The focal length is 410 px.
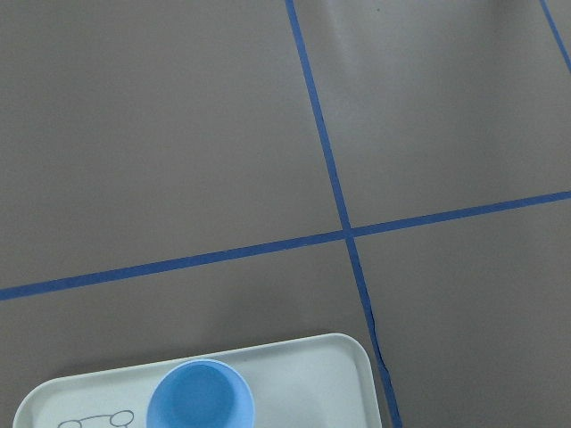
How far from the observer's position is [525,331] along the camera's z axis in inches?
18.02

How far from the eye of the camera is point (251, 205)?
432 millimetres

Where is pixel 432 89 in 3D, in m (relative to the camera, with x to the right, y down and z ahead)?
(0.184, -0.160, 0.523)

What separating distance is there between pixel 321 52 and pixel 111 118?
0.837 ft

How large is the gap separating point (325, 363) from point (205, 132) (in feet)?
0.874

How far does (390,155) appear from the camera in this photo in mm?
483

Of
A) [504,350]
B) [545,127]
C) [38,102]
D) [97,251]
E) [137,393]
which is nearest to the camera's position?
[137,393]

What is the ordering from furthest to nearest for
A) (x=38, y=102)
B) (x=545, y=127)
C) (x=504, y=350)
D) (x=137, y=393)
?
(x=545, y=127), (x=504, y=350), (x=38, y=102), (x=137, y=393)

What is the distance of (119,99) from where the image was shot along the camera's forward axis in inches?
17.06

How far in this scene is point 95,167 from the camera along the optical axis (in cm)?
41.0

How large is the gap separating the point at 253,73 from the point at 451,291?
0.329 metres

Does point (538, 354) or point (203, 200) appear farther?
point (538, 354)

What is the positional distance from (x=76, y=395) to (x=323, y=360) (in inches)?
8.69

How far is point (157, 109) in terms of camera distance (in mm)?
439

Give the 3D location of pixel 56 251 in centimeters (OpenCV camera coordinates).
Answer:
(-21.1, 3.2, 38.1)

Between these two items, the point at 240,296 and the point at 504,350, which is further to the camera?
the point at 504,350

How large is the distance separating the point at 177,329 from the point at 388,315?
0.212m

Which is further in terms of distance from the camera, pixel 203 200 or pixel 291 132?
pixel 291 132

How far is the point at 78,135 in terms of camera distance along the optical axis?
1.358 ft

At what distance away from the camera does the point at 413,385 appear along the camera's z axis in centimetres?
41.6

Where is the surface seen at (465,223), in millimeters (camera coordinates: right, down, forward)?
(207, 8, 479)

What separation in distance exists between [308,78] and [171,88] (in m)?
0.157

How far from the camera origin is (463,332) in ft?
1.451
